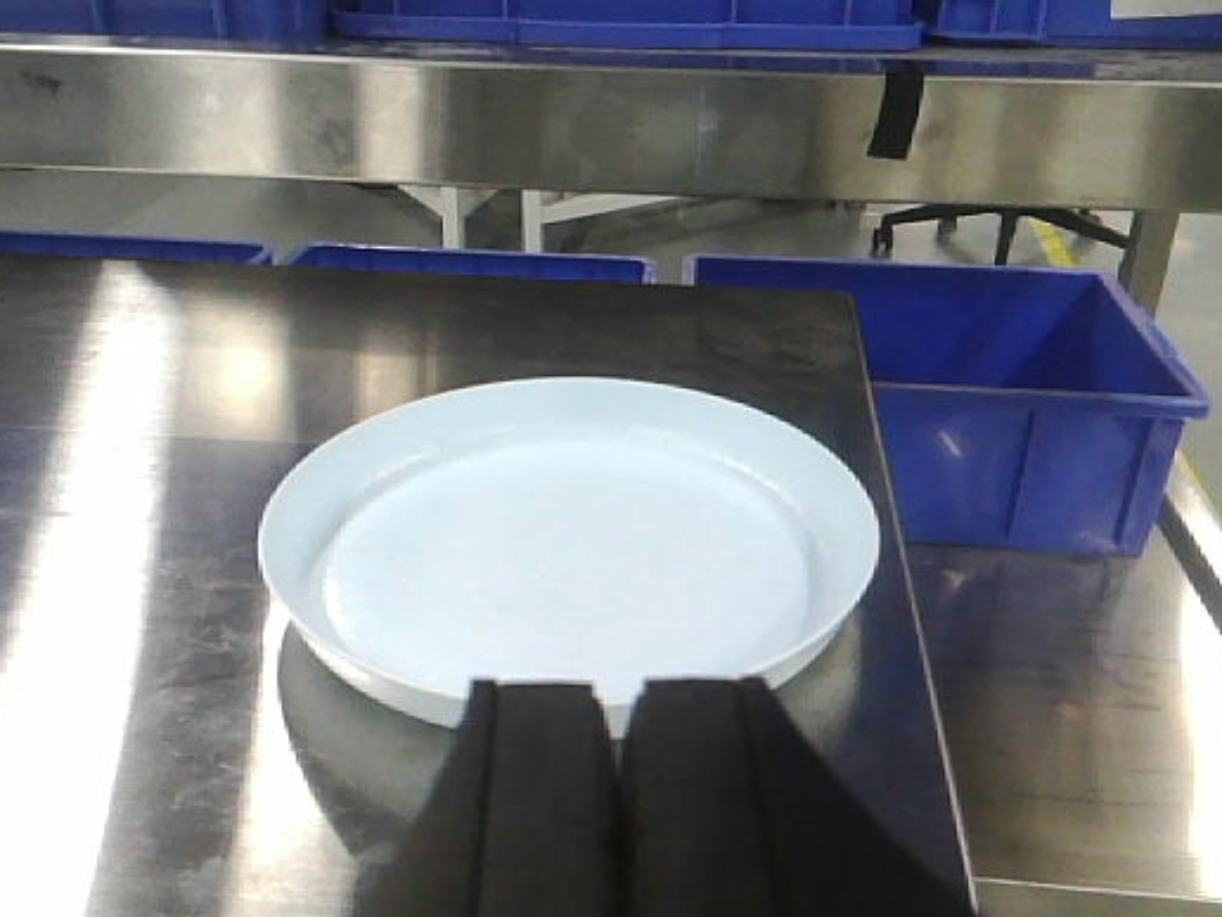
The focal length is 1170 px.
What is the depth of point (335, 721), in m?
0.31
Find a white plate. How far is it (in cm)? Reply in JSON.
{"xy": [614, 536], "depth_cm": 38.2}
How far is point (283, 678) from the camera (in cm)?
32.0
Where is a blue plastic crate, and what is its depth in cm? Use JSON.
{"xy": [1033, 399], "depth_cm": 103.8}
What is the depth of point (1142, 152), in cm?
53.1
